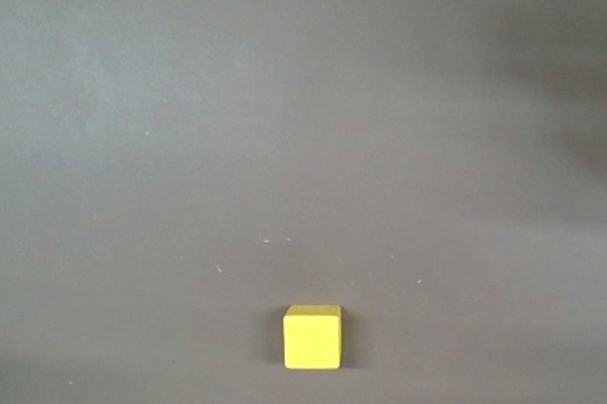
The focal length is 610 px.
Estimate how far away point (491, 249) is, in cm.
58.0
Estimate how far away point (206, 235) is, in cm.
58.5
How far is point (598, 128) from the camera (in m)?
0.560
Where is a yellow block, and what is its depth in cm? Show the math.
Position in the image: (312, 327)
Edge pixels: (312, 305), (312, 368)
Size in the image = 368 - 305 = 63 px
Actual size ≈ 5.8 cm
Distance from the camera = focal length × actual size / size in the image = 610 × 5.8 / 63 = 56.2 cm
